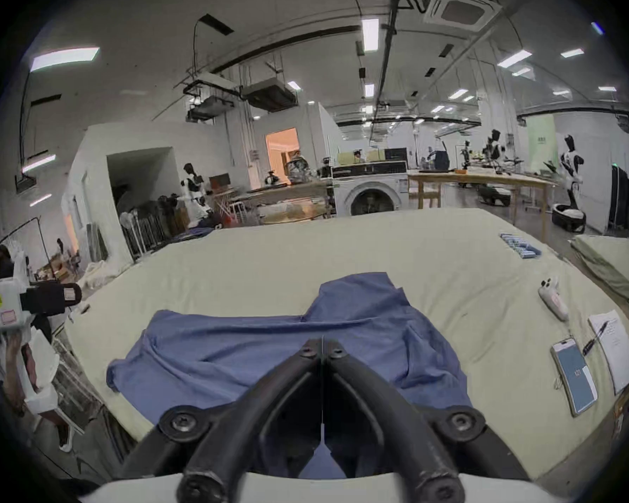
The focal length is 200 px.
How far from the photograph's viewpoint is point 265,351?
331mm

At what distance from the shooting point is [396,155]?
6987 mm

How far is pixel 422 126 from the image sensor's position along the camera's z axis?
6.377 meters

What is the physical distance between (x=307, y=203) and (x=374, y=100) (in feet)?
24.360

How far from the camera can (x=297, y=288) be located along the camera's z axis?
0.515 metres

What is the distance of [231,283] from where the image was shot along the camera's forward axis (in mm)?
584

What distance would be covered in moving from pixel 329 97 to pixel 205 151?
5.432m

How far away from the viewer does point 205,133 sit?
193.44 inches

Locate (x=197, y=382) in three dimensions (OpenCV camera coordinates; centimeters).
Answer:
(-20.4, 22.5, 25.9)

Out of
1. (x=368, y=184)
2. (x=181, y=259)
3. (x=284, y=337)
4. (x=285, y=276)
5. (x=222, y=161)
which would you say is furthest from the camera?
(x=222, y=161)

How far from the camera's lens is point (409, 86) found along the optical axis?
18.977 ft

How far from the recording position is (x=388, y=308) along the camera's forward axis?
0.373 meters

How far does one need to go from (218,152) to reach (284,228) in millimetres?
6133

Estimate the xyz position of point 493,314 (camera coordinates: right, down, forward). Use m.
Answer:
(0.354, 0.125, 0.278)

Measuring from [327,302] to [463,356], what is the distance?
29.2 centimetres

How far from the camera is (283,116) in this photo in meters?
5.660

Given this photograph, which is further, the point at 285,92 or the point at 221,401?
the point at 285,92

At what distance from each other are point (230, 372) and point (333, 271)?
0.373 m

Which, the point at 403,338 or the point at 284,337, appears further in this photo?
the point at 284,337

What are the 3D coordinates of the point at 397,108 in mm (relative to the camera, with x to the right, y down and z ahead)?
(3393, -5940, 6437)

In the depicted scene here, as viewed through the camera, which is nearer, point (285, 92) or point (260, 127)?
point (285, 92)

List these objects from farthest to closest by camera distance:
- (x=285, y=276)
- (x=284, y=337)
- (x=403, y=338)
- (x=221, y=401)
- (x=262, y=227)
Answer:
(x=262, y=227) → (x=285, y=276) → (x=284, y=337) → (x=403, y=338) → (x=221, y=401)

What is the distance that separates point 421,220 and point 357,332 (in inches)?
28.73
